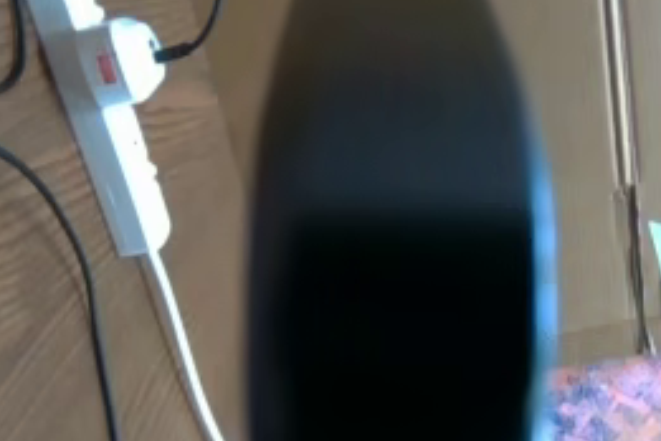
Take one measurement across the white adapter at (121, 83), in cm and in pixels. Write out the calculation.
Real size ≈ 6.5 cm
Opposite edges: (65, 104), (163, 69)
Apparent size = sqrt((163 - 65)^2 + (104 - 69)^2) = 104 px
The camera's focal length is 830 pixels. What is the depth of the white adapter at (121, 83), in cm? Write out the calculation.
Distance from the camera = focal length * real size / apparent size = 830 * 6.5 / 104 = 51.9 cm
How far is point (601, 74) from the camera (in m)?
0.912
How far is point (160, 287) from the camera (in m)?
0.609
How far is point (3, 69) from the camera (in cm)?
45.7
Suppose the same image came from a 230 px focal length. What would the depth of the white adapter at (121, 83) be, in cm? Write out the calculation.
Distance from the camera = focal length * real size / apparent size = 230 * 6.5 / 104 = 14.4 cm
